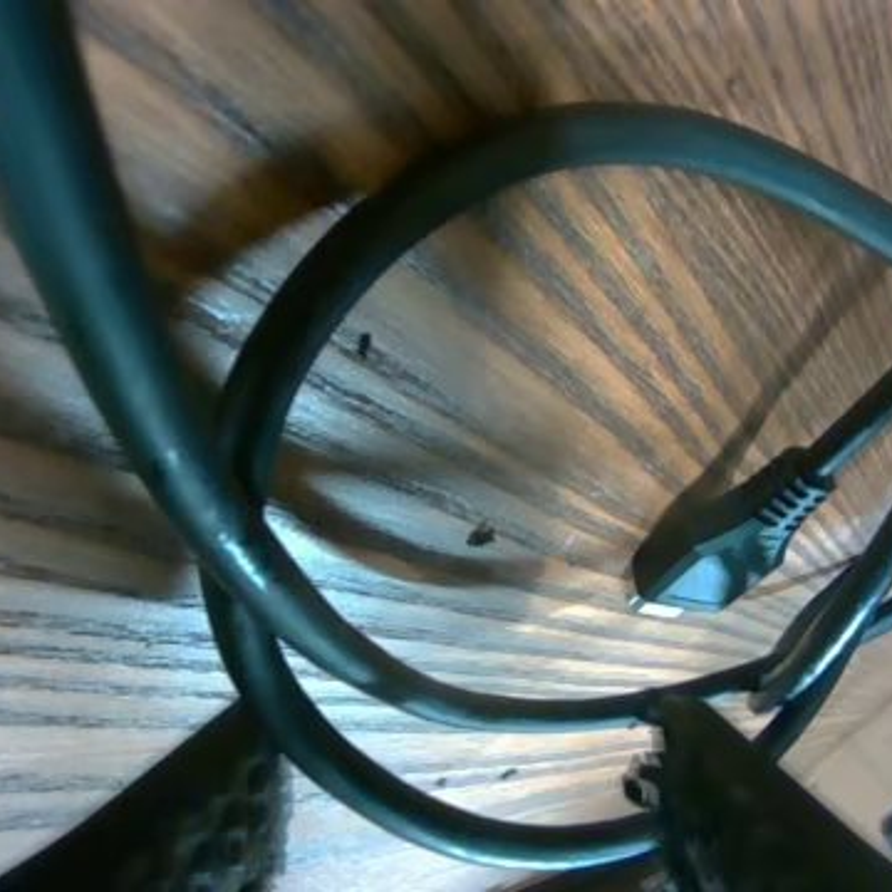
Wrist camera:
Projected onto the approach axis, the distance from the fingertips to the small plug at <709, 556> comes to 56 mm.
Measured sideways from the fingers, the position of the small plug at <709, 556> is 43 mm right.
